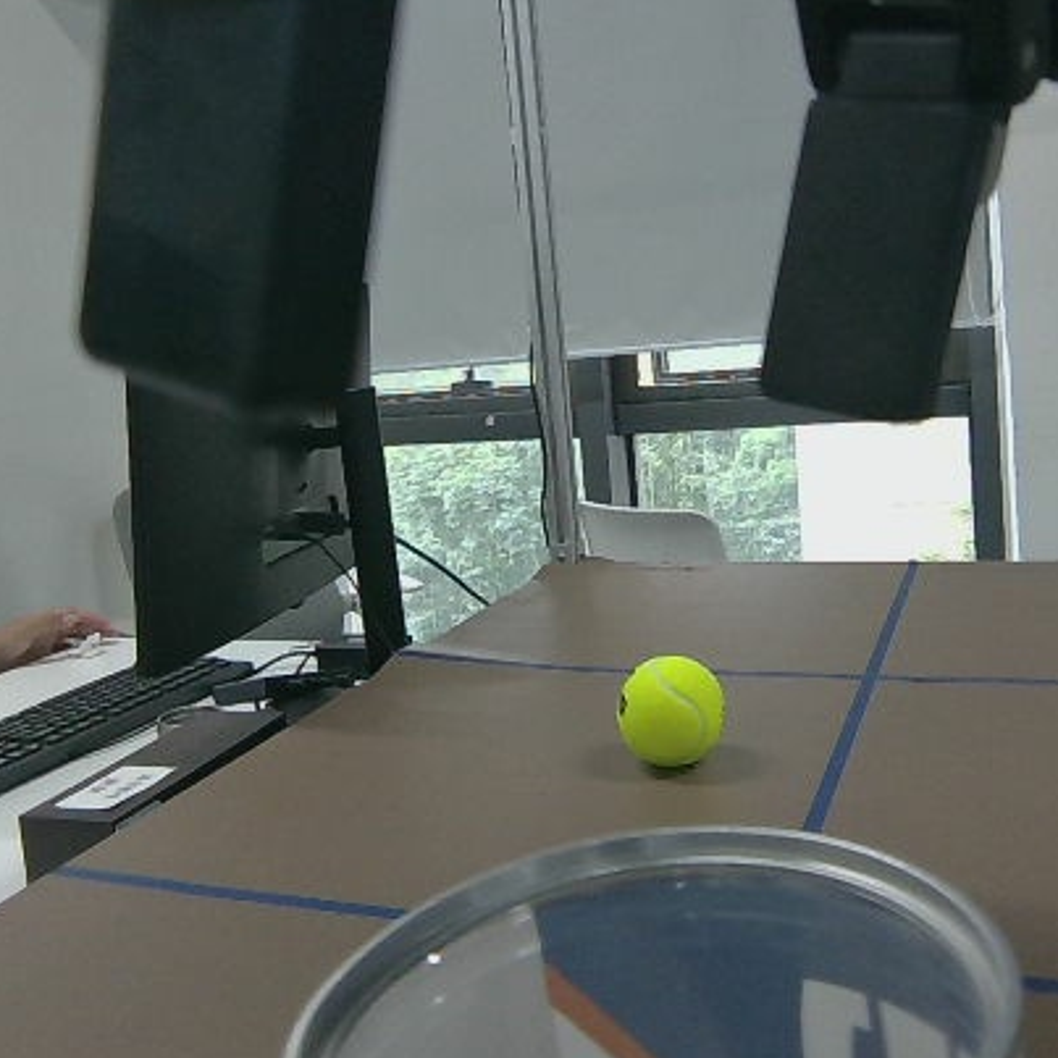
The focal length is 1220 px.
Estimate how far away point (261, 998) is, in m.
0.527
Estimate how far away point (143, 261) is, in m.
0.093
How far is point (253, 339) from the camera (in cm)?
9.3
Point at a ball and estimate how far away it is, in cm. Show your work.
Location: (668, 699)
Endpoints: (670, 657), (670, 767)
Span in pixels = 767 − 657 = 110 px
Real span ≈ 6.6 cm
Depth = focal length × real span / span in pixels = 1220 × 6.6 / 110 = 73.2 cm
